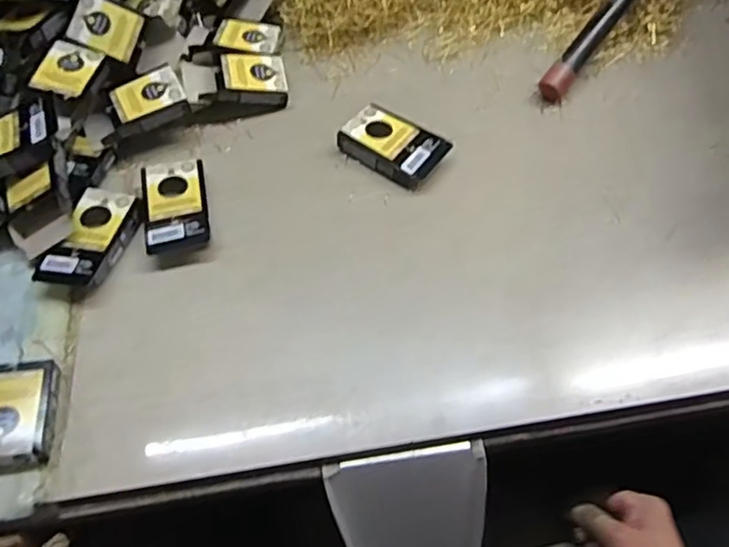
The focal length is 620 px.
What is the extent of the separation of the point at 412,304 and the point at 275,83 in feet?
0.908

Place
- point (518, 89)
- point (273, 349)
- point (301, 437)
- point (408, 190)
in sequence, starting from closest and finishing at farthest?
point (301, 437)
point (273, 349)
point (408, 190)
point (518, 89)

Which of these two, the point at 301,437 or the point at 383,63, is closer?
the point at 301,437

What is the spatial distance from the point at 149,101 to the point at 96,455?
0.317 meters

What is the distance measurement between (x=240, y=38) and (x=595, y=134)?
37.8 cm

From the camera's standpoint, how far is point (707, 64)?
0.659 meters

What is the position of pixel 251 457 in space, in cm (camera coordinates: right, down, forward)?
(-8.0, 13.2, 45.1)

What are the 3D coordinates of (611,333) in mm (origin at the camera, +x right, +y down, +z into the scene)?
(197, 48, 487)

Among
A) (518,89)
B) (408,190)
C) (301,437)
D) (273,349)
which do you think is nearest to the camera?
(301,437)

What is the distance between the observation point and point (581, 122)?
0.618 m

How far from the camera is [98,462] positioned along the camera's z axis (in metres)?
0.453

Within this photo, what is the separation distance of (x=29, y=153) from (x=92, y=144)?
0.253ft

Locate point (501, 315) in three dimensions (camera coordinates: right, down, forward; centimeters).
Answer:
(11.1, 3.4, 50.0)

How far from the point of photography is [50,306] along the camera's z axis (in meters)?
0.520

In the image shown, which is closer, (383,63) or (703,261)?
(703,261)

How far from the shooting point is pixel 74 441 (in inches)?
18.25

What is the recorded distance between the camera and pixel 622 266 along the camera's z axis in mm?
515

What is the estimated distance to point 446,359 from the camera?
1.581 feet

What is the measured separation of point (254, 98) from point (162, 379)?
29.2cm

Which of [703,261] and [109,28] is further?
[109,28]

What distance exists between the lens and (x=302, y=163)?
60.3 cm

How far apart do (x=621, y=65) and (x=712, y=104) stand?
10.2cm

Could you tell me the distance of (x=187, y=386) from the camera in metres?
0.485
